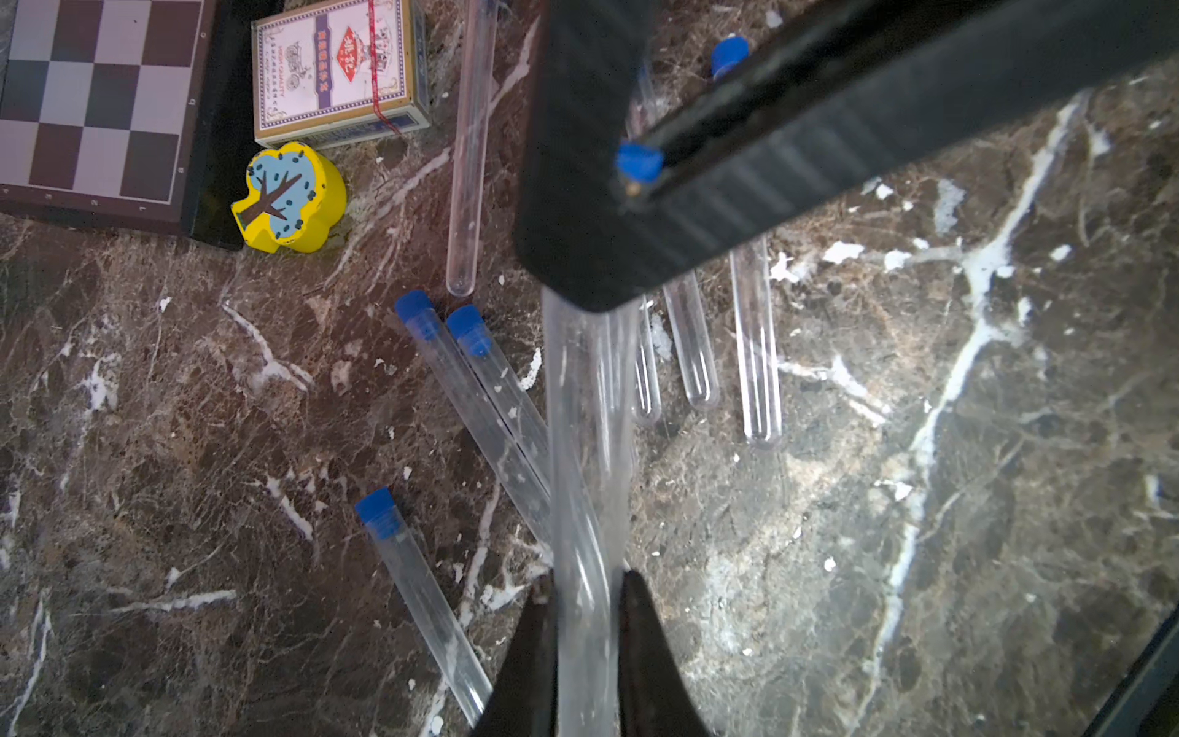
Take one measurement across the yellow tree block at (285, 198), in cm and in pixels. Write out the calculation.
True size ≈ 4.9 cm
Edges: (247, 182), (338, 221)
Size in pixels = √((338 - 247)² + (221 - 182)²) = 99 px
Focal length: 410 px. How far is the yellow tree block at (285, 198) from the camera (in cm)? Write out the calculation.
Depth = focal length × true size / size in pixels = 410 × 4.9 / 99 = 20.3 cm
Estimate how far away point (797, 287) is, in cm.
17.7
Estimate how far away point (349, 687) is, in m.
0.205
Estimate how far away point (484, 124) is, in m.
0.203
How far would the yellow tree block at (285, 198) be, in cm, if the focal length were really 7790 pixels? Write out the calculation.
Depth = focal length × true size / size in pixels = 7790 × 4.9 / 99 = 385.6 cm
